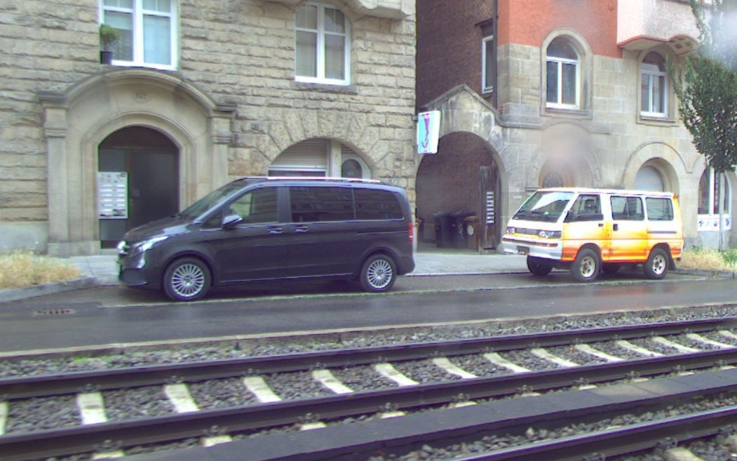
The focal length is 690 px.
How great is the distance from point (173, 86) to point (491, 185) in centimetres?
881

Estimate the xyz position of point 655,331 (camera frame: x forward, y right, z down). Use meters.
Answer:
(8.53, 3.67, 1.24)

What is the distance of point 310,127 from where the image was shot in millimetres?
16455

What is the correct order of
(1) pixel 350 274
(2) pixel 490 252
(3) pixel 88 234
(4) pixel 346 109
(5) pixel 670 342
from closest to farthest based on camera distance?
(5) pixel 670 342
(1) pixel 350 274
(3) pixel 88 234
(4) pixel 346 109
(2) pixel 490 252

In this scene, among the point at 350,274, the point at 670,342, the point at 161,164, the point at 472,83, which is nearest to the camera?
the point at 670,342

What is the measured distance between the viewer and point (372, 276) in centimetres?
1208

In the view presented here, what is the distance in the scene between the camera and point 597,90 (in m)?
20.3

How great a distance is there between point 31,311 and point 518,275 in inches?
354

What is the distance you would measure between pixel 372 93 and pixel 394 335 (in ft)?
33.6

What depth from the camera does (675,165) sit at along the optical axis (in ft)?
71.9

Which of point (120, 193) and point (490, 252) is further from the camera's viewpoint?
point (490, 252)

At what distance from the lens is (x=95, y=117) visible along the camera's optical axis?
573 inches

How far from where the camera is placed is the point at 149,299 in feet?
34.8

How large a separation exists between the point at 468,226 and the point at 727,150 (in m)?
7.27

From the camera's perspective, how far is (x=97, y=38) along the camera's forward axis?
14.9m

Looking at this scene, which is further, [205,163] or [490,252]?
[490,252]

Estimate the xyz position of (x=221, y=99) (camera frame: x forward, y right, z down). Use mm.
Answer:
(15264, -3134, -2711)

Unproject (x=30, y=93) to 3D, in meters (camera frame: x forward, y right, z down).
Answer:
(14.05, -6.49, -2.55)

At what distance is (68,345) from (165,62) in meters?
5.98

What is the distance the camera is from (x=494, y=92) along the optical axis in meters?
19.4

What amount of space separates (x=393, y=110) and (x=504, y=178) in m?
3.89

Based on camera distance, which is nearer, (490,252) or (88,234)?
(88,234)

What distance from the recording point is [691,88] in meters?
17.9
